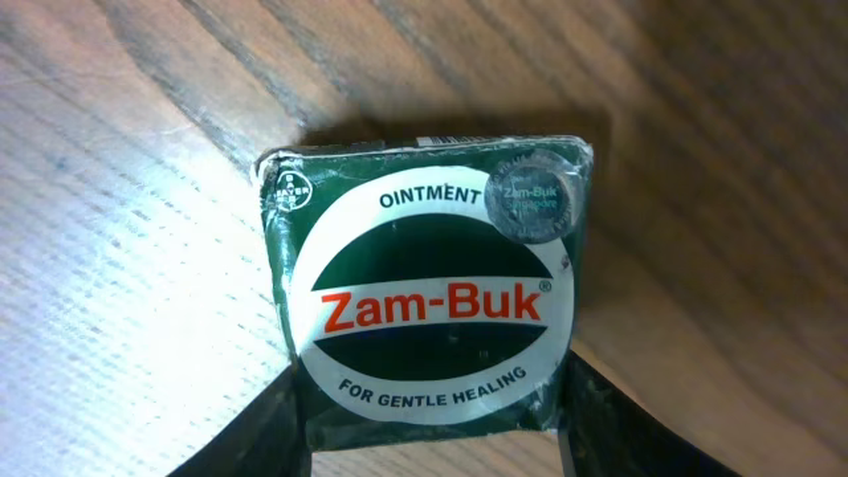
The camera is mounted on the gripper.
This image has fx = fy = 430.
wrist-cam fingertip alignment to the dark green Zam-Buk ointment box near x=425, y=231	0 cm right and 4 cm up.
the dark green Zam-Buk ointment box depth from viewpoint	8 cm.
